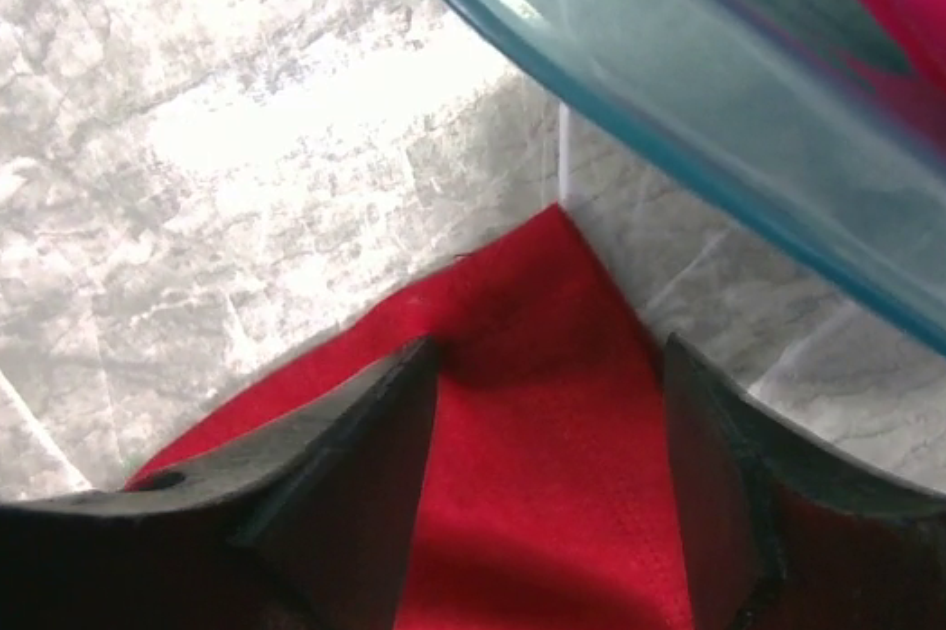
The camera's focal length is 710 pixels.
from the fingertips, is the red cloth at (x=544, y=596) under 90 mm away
yes
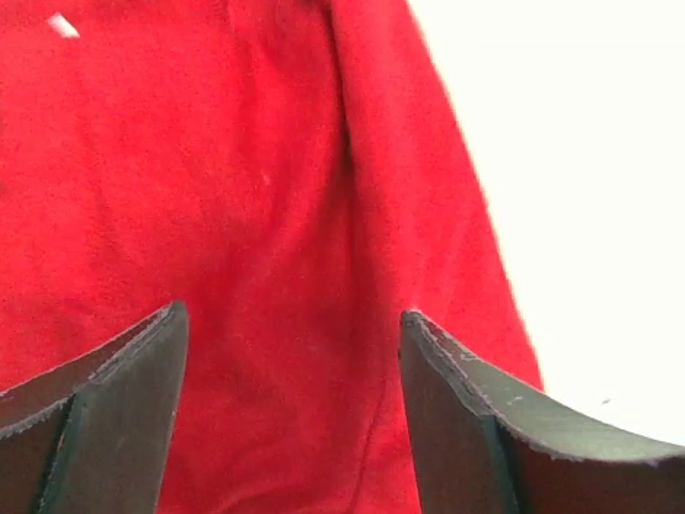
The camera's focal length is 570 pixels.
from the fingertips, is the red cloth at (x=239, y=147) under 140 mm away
yes
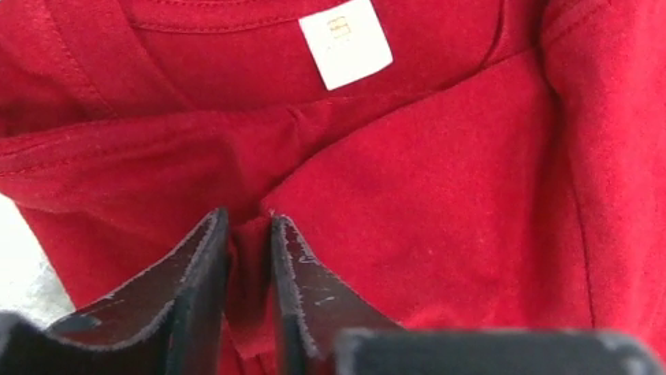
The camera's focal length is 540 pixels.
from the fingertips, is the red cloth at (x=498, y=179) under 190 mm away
yes
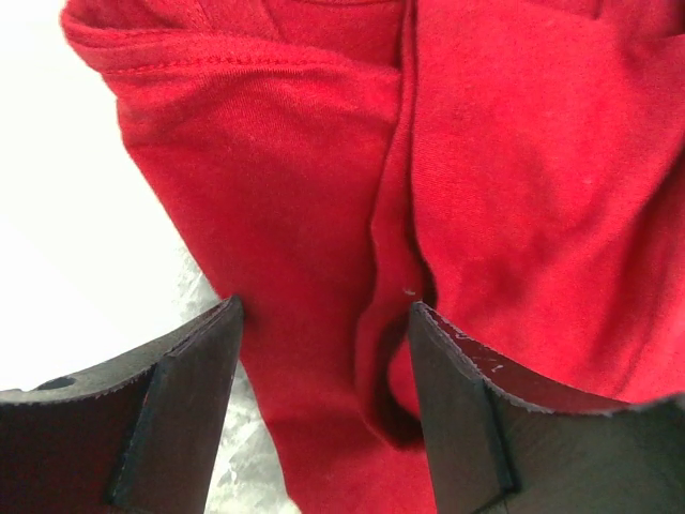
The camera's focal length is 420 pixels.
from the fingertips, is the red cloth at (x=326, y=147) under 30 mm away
no
